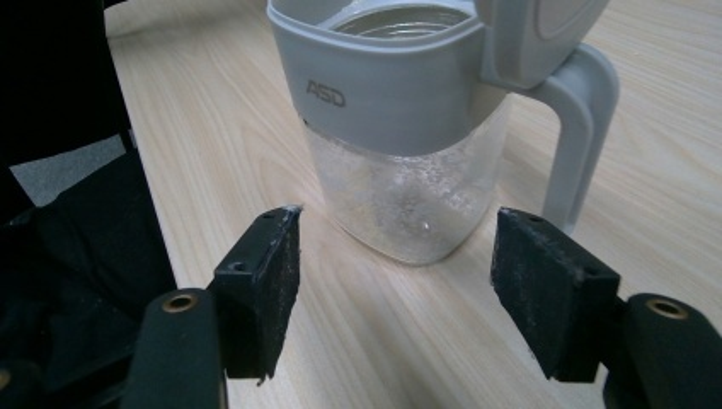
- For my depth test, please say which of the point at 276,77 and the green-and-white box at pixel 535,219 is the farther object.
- no green-and-white box visible
- Is the camera more than 0.2 meters away from the point at 547,55? (yes/no)
- no
- Along the viewing direction, how far away is the point at 583,290, in meters?
- ~0.068 meters
